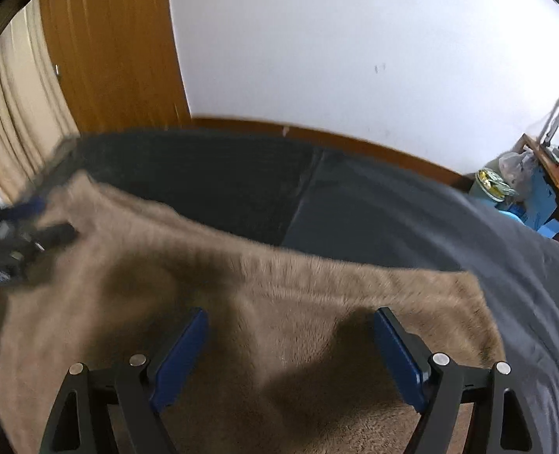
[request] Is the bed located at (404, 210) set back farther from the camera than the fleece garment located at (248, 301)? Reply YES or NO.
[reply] YES
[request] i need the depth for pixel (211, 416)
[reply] That's 8.4 centimeters.
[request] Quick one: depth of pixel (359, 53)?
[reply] Its depth is about 91.3 centimeters.
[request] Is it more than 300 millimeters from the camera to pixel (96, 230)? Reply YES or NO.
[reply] NO
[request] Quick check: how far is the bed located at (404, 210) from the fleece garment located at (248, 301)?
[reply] Roughly 15.8 centimeters.
